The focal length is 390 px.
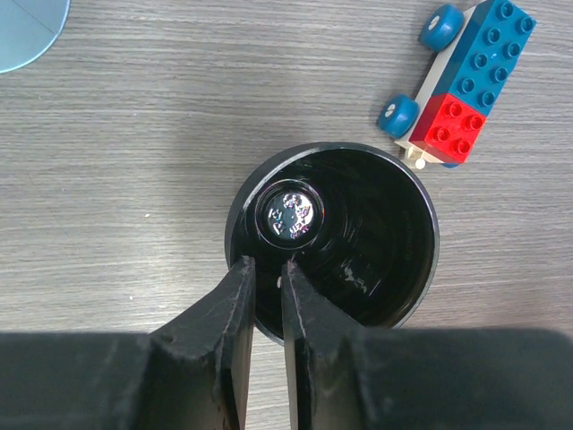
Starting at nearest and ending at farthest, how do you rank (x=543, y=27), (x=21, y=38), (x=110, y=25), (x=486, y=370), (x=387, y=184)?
1. (x=486, y=370)
2. (x=387, y=184)
3. (x=21, y=38)
4. (x=110, y=25)
5. (x=543, y=27)

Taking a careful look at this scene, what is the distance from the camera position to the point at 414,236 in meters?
0.175

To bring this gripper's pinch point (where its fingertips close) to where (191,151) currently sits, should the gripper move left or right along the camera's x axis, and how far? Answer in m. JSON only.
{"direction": "left", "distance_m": 0.054}

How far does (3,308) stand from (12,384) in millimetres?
268

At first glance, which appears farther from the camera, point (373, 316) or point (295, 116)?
point (295, 116)

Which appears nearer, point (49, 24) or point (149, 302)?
point (49, 24)

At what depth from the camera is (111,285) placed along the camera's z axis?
25.3cm

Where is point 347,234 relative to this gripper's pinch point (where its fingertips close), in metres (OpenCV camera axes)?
(0.041, -0.009, 0.062)

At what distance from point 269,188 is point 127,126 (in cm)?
10.3

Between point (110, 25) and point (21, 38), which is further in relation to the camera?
point (110, 25)

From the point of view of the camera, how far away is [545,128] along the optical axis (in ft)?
1.003

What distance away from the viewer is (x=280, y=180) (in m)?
0.211

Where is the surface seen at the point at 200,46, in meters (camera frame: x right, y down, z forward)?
(-0.054, -0.106, 0.241)

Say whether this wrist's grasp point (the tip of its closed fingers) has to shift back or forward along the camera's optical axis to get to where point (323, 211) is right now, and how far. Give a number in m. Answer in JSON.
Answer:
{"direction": "forward", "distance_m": 0.070}

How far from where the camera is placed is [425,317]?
311mm

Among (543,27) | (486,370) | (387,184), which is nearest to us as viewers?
(486,370)

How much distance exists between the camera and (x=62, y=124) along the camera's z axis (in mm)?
231

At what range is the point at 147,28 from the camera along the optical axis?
233 mm

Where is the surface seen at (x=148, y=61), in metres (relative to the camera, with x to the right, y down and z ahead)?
(-0.085, -0.094, 0.236)

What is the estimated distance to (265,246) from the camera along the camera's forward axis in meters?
0.214

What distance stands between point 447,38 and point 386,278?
6.62 inches

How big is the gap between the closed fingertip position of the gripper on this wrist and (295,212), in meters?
0.072

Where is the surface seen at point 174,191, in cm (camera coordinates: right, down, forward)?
(-7.4, -1.5, 25.2)

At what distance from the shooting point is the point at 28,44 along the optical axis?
0.203 metres

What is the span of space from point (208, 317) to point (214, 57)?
0.202 meters

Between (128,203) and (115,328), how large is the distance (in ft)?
0.283

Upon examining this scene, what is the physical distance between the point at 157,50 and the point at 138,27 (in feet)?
0.054
